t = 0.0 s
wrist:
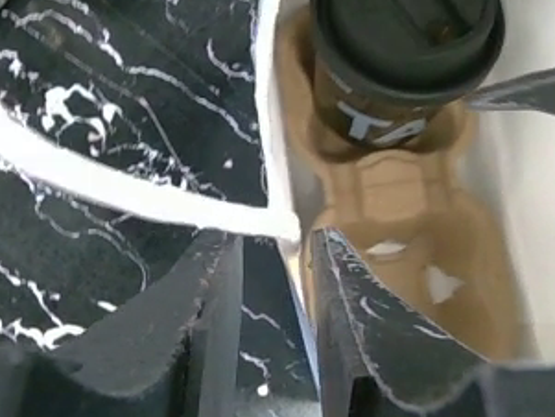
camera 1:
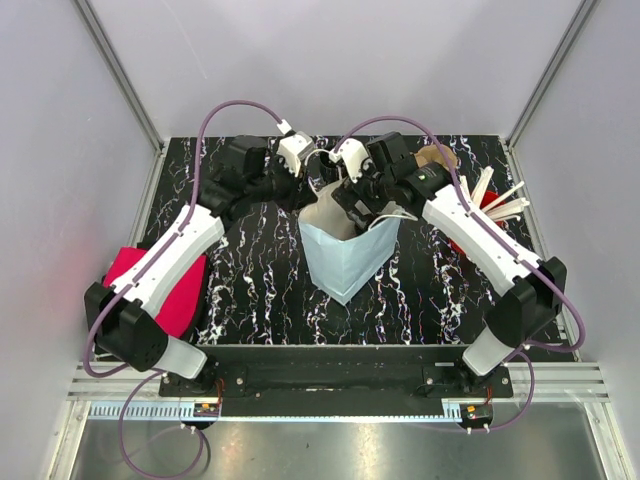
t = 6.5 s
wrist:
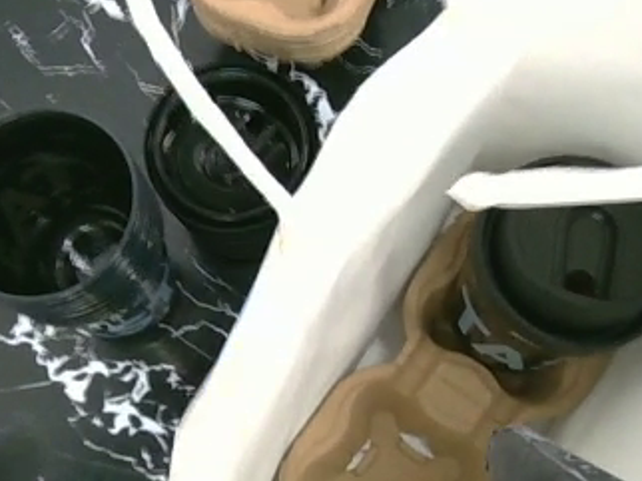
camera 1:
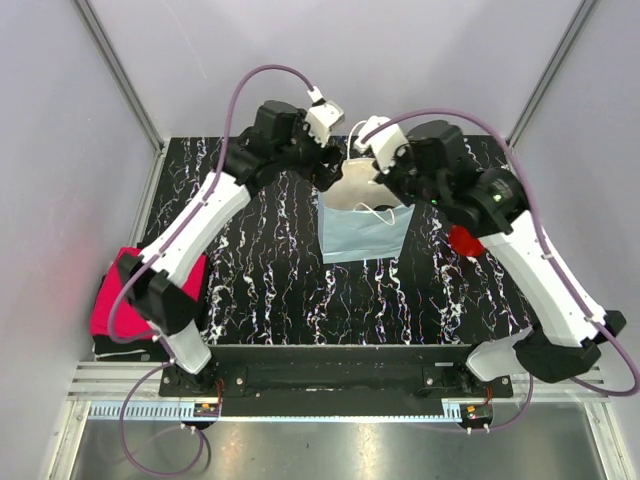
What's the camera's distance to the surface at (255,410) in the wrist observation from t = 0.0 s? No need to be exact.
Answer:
40 centimeters
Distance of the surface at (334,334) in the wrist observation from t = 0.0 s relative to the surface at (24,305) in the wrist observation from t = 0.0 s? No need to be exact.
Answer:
32 centimeters
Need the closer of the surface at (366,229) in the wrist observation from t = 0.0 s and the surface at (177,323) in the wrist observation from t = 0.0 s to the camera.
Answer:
the surface at (177,323) in the wrist observation from t = 0.0 s
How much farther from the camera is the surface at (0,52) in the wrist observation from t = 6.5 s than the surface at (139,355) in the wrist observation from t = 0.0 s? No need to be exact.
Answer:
44 centimeters
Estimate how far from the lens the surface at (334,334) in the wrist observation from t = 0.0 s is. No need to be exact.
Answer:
11 centimeters
